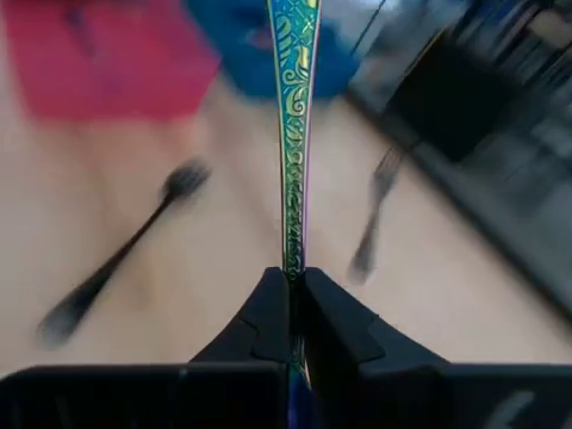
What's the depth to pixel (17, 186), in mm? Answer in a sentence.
In this image, the depth of pixel (17, 186) is roughly 280 millimetres.
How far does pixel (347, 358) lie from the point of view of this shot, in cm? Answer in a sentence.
In this image, the depth of pixel (347, 358) is roughly 6.5 centimetres.
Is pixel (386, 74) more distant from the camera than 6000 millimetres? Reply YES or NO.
NO
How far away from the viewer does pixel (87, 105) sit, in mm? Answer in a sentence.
In camera coordinates, pixel (87, 105) has a depth of 342 millimetres.
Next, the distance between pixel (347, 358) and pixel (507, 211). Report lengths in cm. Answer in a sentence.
The distance separating pixel (347, 358) and pixel (507, 211) is roughly 264.2 centimetres.
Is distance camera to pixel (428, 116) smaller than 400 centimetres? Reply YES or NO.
YES
